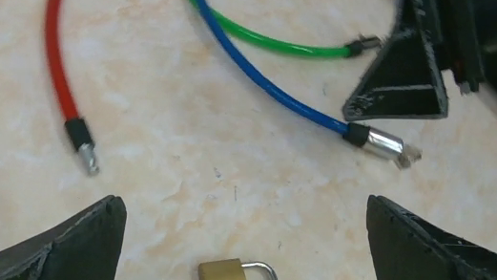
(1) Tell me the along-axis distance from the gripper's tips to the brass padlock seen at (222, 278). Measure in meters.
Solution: 0.039
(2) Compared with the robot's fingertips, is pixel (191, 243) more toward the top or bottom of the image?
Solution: bottom
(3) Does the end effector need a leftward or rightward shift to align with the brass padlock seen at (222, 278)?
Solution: left
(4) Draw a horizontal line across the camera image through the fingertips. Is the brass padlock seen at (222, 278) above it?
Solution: no
